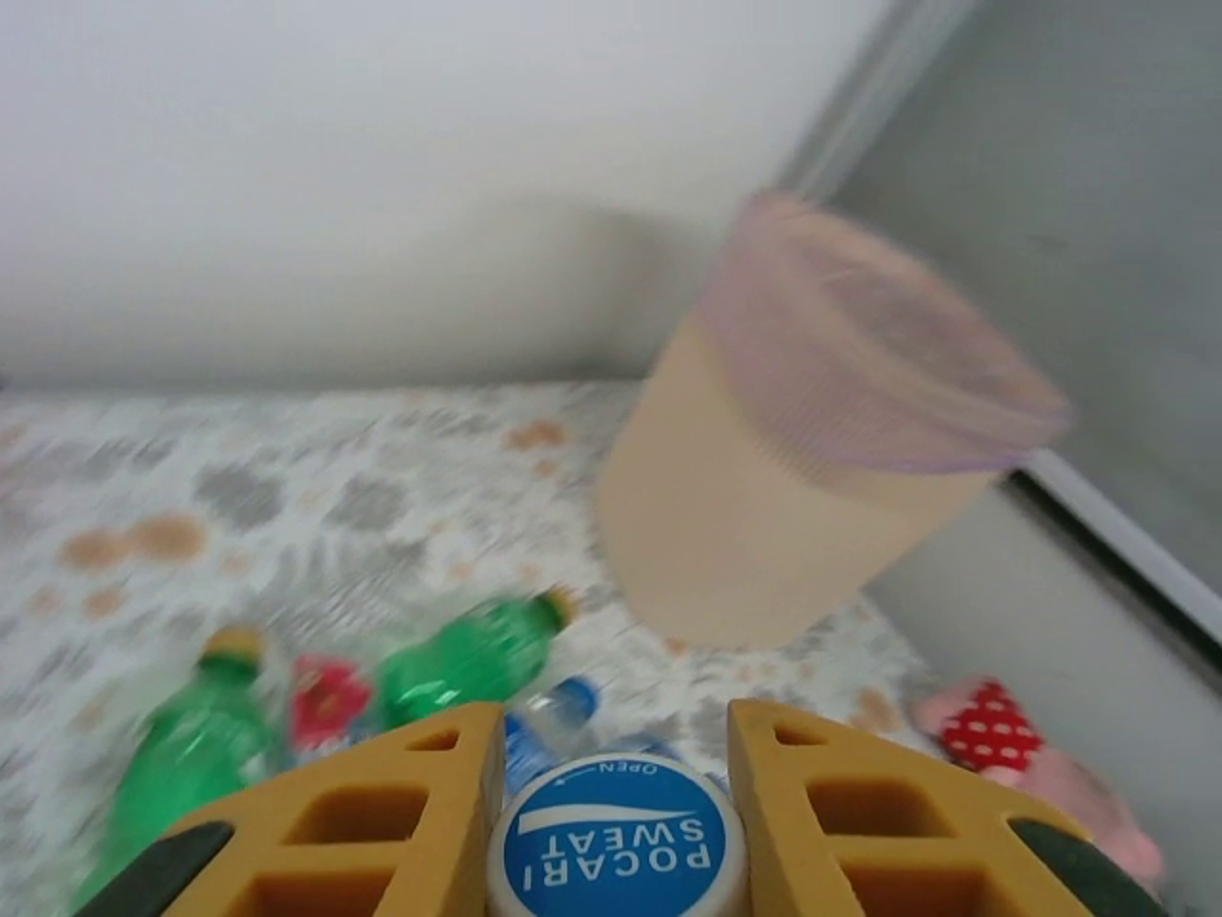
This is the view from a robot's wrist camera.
(1) Can you estimate how wide the bin actually is in cm?
Solution: 24.1 centimeters
(2) What is the longest dimension of the bin in cm?
Solution: 38.8 centimeters
(3) Report the depth value at the bin. Use cm.
Solution: 49.5 centimeters
(4) distance from the bin seen at (802, 478) to the held bottle seen at (611, 856) in cm?
Solution: 44.3 centimeters
